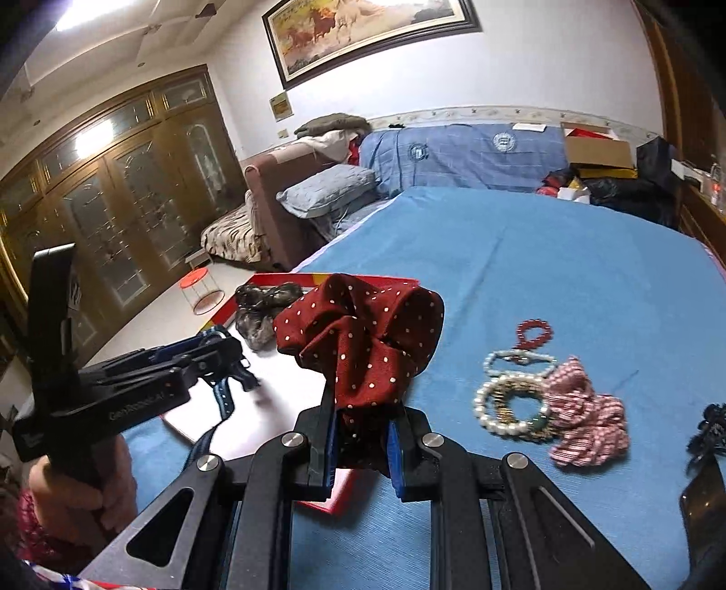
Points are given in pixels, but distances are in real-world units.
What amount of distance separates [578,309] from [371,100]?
7.310 ft

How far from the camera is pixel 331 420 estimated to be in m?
0.089

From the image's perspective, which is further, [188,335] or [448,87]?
[188,335]

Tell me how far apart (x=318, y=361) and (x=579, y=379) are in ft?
0.612

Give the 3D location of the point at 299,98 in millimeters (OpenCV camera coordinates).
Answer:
(-561, -2051, 2047)

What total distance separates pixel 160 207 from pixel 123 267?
2.782 feet

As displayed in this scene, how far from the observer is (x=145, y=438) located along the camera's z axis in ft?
0.808

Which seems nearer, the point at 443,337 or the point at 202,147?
the point at 443,337

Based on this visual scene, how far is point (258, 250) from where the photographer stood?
6.589ft

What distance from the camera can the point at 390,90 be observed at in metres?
1.583

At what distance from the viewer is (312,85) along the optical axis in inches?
73.49

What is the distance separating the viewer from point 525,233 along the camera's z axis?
0.402 metres

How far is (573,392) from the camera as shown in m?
0.154

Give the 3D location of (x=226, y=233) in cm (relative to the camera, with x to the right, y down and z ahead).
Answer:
(-124.3, -74.3, 235.2)

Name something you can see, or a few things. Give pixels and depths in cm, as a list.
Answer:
- pink striped scrunchie [586, 422]: 13.5 cm
- dark red polka-dot scrunchie [363, 341]: 10.2 cm

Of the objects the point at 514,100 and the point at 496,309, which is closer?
the point at 496,309

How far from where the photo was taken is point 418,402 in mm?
233

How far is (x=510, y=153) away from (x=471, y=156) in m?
0.246
